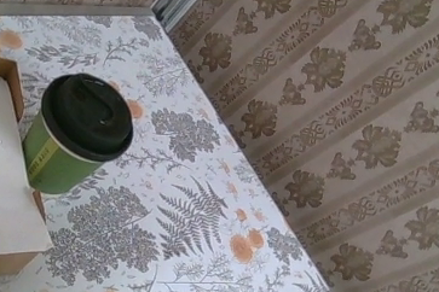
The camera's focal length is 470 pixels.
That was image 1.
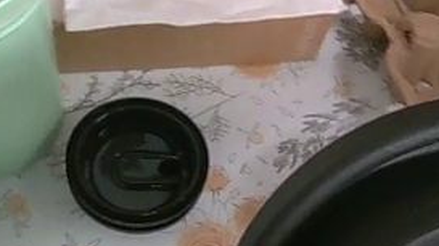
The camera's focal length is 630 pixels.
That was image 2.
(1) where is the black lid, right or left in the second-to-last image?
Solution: Left.
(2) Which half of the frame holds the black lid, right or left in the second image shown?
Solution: Left.
